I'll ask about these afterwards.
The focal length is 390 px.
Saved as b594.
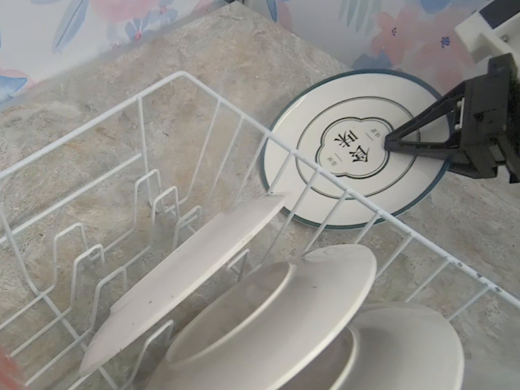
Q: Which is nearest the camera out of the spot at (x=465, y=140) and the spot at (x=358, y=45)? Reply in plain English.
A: The spot at (x=465, y=140), I think.
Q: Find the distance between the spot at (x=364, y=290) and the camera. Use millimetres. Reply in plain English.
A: Its depth is about 199 millimetres.
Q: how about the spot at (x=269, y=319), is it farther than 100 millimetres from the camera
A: Yes
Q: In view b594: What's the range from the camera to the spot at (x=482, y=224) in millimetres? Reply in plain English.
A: Estimated at 507 millimetres.
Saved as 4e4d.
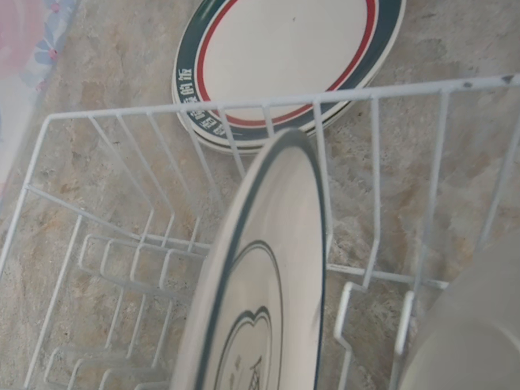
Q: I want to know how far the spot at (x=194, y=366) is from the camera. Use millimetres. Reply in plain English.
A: Somewhere near 73 millimetres.
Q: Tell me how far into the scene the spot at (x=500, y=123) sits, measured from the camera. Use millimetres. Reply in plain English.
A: Roughly 296 millimetres from the viewpoint.
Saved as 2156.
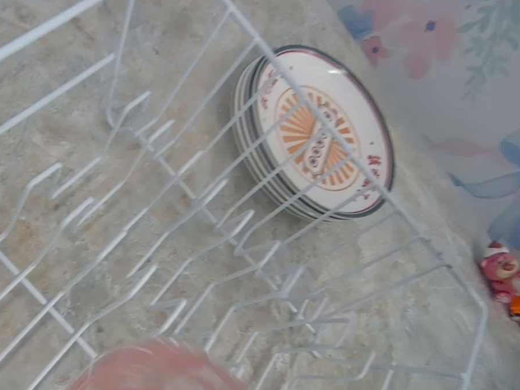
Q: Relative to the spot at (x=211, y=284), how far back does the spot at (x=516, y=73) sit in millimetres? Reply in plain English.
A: Just about 271 millimetres.
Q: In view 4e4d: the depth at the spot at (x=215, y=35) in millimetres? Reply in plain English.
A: Looks like 382 millimetres.
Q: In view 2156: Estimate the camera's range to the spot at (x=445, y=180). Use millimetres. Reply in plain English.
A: Depth: 625 millimetres.
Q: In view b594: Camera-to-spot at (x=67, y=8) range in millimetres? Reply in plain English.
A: Close to 492 millimetres.
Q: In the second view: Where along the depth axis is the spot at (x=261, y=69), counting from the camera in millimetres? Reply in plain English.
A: 358 millimetres from the camera.
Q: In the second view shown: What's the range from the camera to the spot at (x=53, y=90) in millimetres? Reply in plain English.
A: Its depth is about 475 millimetres.
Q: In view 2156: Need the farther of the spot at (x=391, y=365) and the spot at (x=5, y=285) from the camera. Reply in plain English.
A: The spot at (x=391, y=365) is further away.
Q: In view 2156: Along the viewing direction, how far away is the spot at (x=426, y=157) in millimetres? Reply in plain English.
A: The camera is 618 millimetres from the spot at (x=426, y=157).
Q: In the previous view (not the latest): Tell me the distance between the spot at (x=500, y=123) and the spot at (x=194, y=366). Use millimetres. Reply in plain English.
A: ~279 millimetres
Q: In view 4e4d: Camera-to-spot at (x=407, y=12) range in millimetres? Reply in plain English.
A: Depth: 348 millimetres.
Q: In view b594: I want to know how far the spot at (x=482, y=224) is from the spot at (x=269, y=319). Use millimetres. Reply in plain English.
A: I'd say 381 millimetres.
